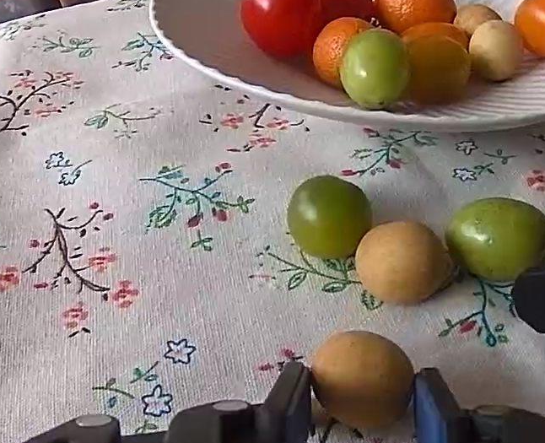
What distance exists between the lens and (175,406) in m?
0.17

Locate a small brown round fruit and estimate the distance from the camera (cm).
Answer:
(364, 379), 14.3 cm

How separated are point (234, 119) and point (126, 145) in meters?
0.05

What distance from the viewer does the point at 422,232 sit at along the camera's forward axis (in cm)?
18.6

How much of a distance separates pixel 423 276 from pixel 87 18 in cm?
27.4

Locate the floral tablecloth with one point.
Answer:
(43, 200)

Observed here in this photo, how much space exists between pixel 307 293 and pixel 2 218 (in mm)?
122

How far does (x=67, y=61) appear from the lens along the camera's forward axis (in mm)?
315

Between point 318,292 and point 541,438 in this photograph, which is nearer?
point 541,438

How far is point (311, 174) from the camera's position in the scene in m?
0.23

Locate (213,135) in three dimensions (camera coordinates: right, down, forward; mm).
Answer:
(-25, -36, 259)

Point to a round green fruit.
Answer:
(330,217)

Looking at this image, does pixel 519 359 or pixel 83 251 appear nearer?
pixel 519 359

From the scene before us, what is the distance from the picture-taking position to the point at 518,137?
9.78 inches

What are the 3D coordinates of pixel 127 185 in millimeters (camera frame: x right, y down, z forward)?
(-55, -14, 233)

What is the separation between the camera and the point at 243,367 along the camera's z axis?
0.18 m

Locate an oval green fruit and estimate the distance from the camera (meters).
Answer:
(499, 238), 0.181 meters

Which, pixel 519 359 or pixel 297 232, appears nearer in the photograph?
pixel 519 359

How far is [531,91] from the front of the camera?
0.24 metres

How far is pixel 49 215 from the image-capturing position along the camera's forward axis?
0.750 feet
